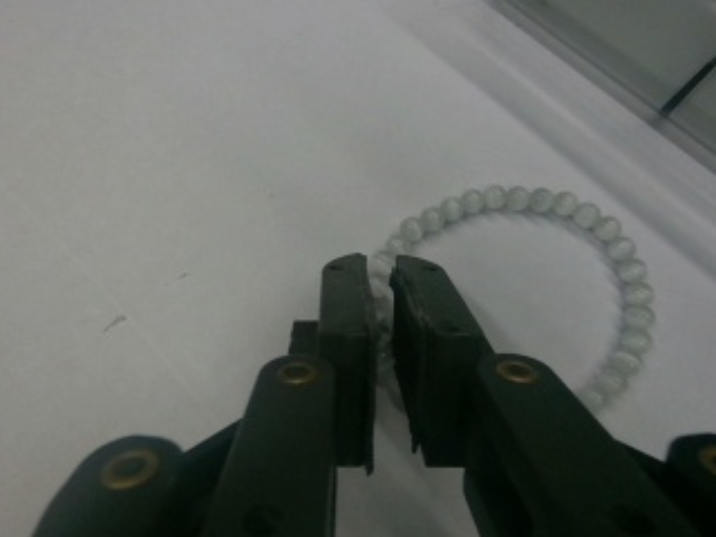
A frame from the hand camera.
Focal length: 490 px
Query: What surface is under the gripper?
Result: It is a plain, pale surface with a few small dark marks.
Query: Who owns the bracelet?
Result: Can't tell from the photo
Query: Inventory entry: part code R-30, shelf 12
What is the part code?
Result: R-30
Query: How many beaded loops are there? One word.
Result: One
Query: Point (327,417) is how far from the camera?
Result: 6.1 centimetres.
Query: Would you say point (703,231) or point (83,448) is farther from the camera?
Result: Point (703,231).
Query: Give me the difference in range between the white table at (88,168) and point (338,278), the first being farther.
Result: 3.6 centimetres.
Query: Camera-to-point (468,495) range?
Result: 7.2 centimetres.
